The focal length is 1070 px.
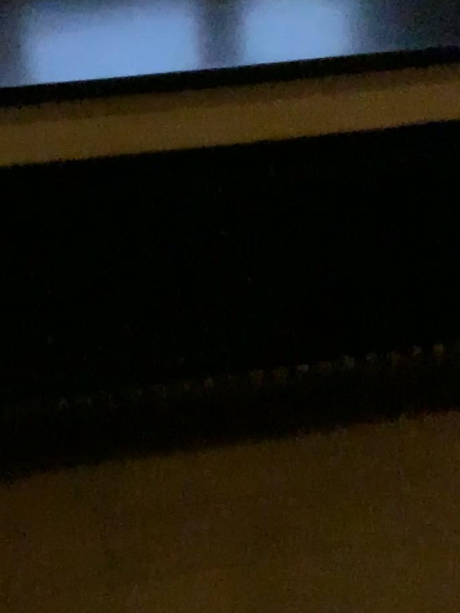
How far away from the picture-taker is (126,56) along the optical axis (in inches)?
81.4

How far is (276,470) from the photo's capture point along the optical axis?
2275 mm

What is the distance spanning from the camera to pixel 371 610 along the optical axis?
6.17ft

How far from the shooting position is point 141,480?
7.42ft

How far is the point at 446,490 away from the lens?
2181mm

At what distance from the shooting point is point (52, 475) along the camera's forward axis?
229 cm
